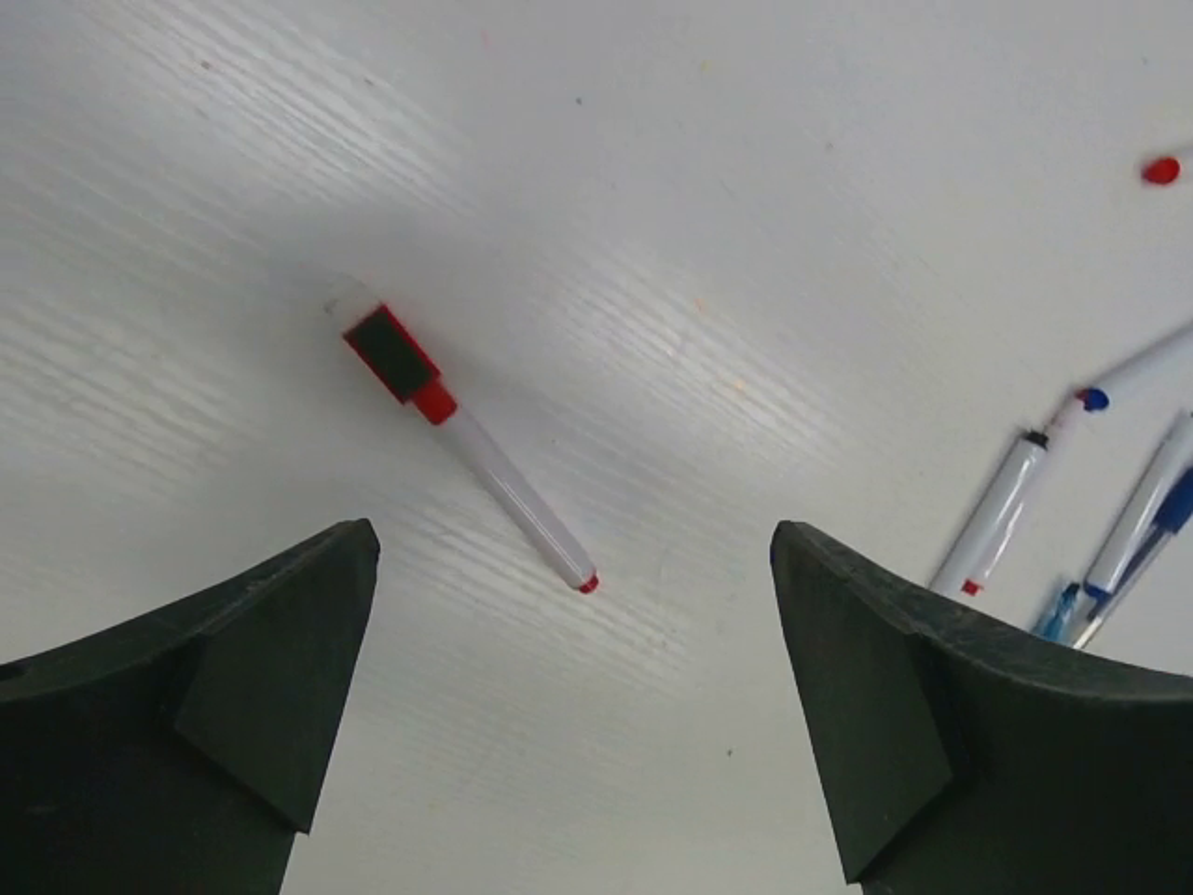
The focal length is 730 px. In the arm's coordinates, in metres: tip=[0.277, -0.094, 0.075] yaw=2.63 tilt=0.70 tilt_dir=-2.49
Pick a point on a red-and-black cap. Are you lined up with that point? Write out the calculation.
Red-and-black cap: at (401, 360)
Spot straight below the gripper: (508, 458)
Offset right in the image ≈ -0.029 m
Offset up in the image ≈ 0.031 m
Image right, in the arm's axes = (cos(yaw), sin(yaw)) = (cos(2.63), sin(2.63)) = (-0.872, 0.490)
Image up, in the arm's axes = (-sin(yaw), cos(yaw)) = (-0.490, -0.872)
Move = offset right · image right + offset up · image up = -0.029 · (-0.872, 0.490) + 0.031 · (-0.490, -0.872) = (0.010, -0.041) m
New position = tip + move = (0.277, -0.094) + (0.010, -0.041) = (0.287, -0.135) m
Length of the move = √(0.010² + (-0.041)²) = 0.042 m
Lined up (within 0.02 m)? 0.042 ≥ 0.02, so no
